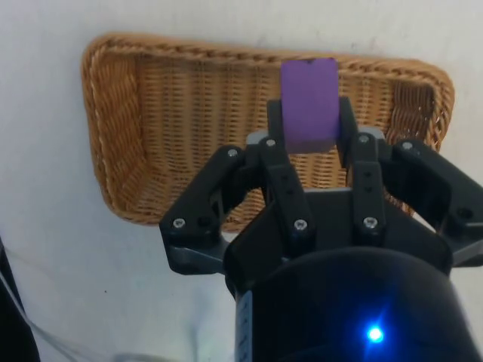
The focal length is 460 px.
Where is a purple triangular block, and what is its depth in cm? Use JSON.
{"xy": [309, 103], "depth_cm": 20.2}
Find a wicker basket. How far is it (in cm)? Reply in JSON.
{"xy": [181, 121], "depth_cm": 44.1}
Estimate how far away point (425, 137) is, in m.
0.387
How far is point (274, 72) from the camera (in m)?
0.411
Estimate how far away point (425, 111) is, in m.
0.381
